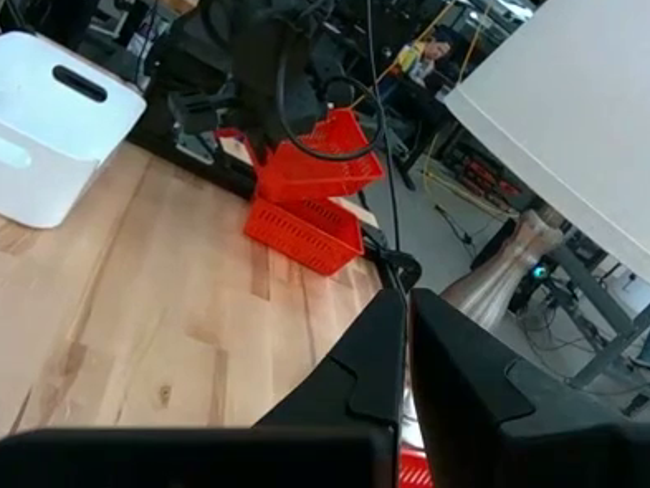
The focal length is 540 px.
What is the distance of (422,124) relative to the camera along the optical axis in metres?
4.705

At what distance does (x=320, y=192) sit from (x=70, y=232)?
0.271 metres

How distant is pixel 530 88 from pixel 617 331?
3.224 meters

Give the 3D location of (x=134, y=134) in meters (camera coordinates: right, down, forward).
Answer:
(-0.229, -0.133, 0.670)

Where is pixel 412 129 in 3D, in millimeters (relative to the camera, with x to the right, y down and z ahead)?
(784, -1017, 4744)

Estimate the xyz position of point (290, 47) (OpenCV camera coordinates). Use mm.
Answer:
(-26, -152, 416)

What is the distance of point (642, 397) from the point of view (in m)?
3.323

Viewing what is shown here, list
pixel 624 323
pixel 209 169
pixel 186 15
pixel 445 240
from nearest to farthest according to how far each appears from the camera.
pixel 186 15 → pixel 209 169 → pixel 624 323 → pixel 445 240

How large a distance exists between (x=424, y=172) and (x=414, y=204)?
0.848m

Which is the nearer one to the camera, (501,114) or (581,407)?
(581,407)

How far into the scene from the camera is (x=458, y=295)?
46.5cm

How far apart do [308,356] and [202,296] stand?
4.66 inches

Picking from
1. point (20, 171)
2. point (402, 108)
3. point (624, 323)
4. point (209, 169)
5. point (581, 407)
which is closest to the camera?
point (581, 407)

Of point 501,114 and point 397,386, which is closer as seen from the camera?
point 397,386

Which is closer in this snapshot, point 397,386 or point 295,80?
point 397,386

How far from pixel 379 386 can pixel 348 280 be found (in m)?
0.651

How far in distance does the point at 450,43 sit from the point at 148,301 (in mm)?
4476

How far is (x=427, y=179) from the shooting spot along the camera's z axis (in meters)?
4.964

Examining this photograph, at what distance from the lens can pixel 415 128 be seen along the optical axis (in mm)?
4734

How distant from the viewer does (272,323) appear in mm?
551

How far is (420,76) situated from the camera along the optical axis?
4.439 m

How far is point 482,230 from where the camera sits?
15.139 feet

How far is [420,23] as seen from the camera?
14.399ft
